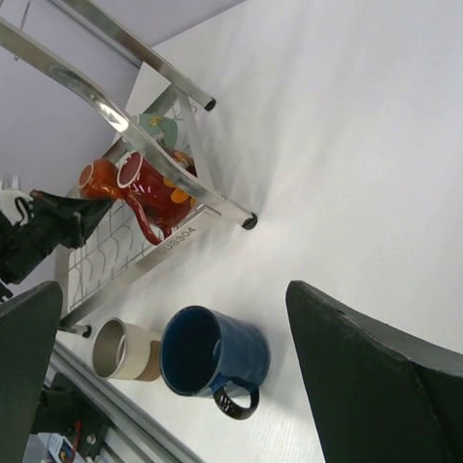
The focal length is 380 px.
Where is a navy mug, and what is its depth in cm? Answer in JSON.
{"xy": [212, 351], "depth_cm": 45.2}
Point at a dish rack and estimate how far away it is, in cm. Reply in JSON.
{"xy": [103, 267], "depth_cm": 71.2}
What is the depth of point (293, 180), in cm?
46.8
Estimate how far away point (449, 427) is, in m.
0.061
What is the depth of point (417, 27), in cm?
41.3
